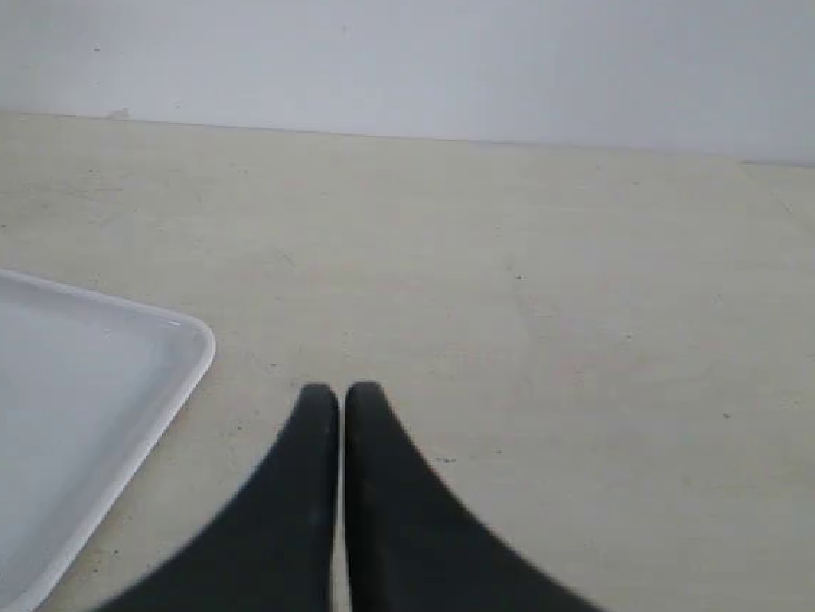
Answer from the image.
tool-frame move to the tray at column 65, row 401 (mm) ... left 143, down 135, forward 214
